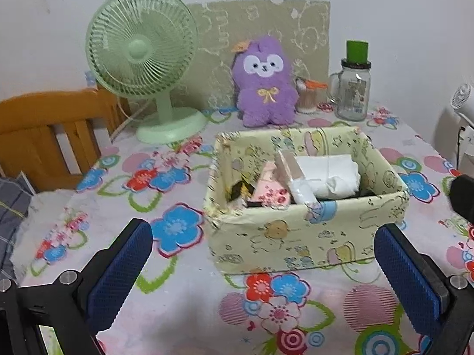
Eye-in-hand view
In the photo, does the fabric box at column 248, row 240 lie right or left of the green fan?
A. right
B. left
A
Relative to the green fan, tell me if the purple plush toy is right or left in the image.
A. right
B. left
A
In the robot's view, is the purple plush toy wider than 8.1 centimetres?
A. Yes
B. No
A
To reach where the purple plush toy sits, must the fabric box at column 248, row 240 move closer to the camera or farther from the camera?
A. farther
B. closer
A
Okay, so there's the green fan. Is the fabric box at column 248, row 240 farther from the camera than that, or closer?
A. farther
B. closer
B
